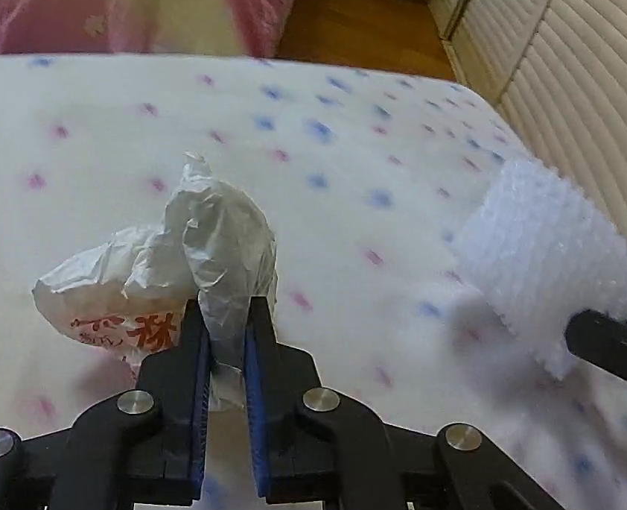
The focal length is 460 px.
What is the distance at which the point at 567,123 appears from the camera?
907mm

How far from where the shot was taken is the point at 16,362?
125mm

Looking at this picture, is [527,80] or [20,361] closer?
[20,361]

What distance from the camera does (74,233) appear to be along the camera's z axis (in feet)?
0.53

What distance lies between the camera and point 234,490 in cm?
13.1

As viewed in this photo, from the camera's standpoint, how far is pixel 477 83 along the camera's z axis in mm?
1472

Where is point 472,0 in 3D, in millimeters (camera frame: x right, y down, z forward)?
(702, -999, 1632)

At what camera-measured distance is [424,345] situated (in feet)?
0.61

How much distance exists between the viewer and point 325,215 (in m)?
0.21

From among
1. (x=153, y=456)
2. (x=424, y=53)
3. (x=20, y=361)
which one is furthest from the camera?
(x=424, y=53)

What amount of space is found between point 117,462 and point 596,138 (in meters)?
0.99

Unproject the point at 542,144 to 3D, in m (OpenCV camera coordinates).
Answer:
(0.563, -0.243, 1.006)

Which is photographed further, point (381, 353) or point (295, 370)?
point (381, 353)

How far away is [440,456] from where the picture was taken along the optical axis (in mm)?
72

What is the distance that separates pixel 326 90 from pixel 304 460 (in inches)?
9.93

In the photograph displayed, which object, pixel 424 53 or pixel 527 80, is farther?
pixel 424 53

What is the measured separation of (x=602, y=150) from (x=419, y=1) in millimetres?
1657

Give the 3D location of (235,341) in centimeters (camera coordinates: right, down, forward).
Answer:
(-1.8, 2.1, 11.1)

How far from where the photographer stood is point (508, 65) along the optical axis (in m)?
1.25

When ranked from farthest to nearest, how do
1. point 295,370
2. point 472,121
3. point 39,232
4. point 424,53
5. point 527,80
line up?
1. point 424,53
2. point 527,80
3. point 472,121
4. point 39,232
5. point 295,370

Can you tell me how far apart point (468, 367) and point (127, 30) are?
424 millimetres

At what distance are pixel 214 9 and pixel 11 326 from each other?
410mm

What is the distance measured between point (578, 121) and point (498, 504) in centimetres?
102.6
